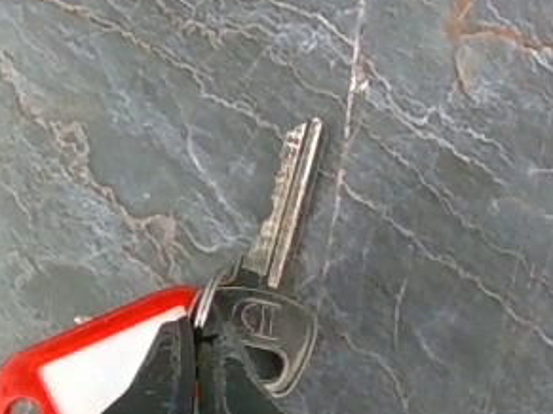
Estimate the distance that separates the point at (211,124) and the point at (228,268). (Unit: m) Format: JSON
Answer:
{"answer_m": 0.027}
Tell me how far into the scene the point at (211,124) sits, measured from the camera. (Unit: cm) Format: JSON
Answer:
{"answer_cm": 15.4}
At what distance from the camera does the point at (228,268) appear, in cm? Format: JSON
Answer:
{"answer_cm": 15.6}
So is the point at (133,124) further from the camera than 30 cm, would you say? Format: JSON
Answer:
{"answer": false}
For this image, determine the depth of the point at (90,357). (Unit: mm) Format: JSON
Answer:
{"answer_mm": 150}
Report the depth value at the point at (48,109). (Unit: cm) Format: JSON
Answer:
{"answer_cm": 14.9}
